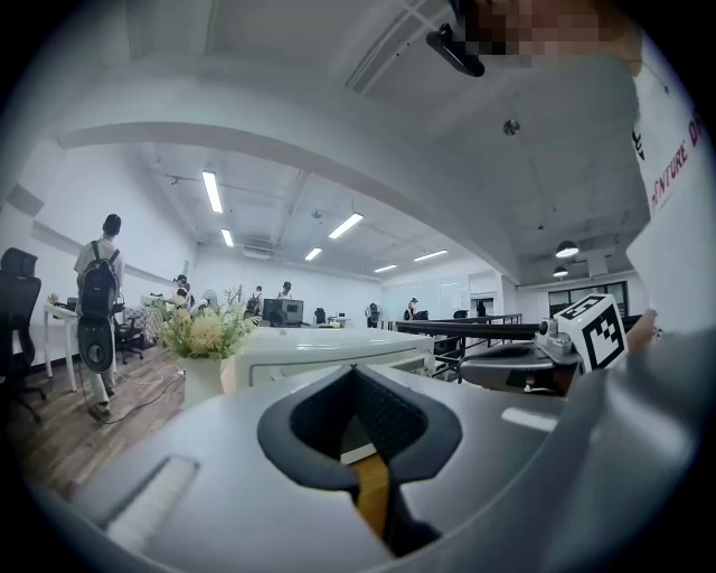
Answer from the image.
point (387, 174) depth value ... 1.37 m
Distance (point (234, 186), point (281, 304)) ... 2.65 m
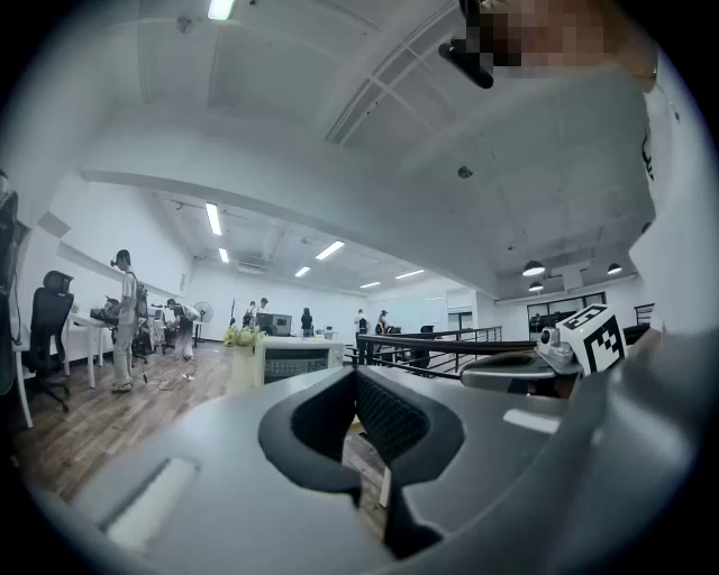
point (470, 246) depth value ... 4.07 m
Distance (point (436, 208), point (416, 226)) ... 1.06 m
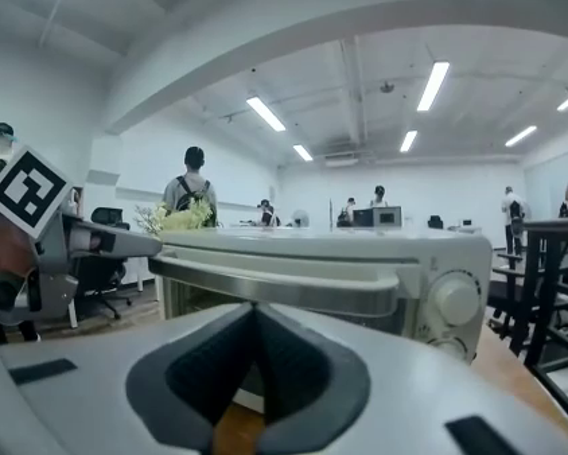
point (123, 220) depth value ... 2.27 m
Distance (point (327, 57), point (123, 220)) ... 3.80 m
